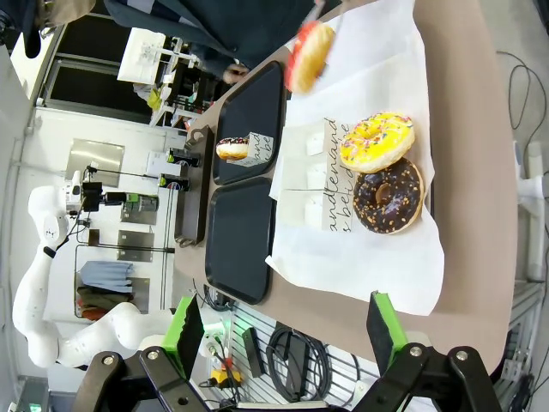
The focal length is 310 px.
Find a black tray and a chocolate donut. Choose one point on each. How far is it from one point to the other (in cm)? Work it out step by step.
Black tray: pixel (241, 227), depth: about 71.7 cm
Chocolate donut: pixel (388, 201), depth: about 32.7 cm
Gap in the image plane: about 20.8 cm
Depth gap = 71.7 - 32.7 = 39.0 cm
Straight-line distance = sqrt(gap in the image plane^2 + depth gap^2) = sqrt(20.8^2 + 39.0^2) = 44.2 cm
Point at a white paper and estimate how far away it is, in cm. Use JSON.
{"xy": [376, 73], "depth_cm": 39.4}
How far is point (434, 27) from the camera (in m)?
0.32
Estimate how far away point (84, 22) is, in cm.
307.1
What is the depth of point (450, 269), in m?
0.30
